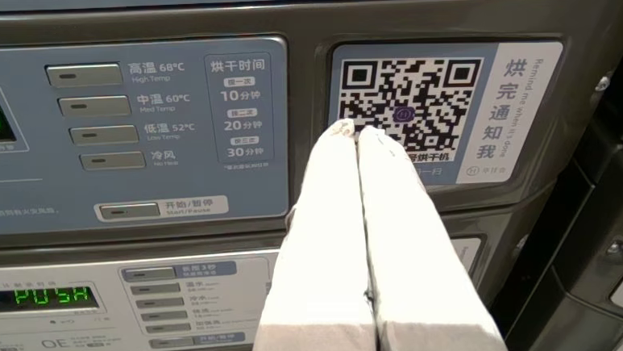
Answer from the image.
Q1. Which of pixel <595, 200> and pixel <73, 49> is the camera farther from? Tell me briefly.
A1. Pixel <595, 200> is the more distant one.

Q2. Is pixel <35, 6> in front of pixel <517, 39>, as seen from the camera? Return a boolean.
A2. True

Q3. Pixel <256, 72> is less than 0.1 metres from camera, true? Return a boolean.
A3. False

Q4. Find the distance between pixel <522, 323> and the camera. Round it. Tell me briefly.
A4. Close to 0.49 metres.

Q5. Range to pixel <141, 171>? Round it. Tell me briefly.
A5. Estimated at 0.24 metres.

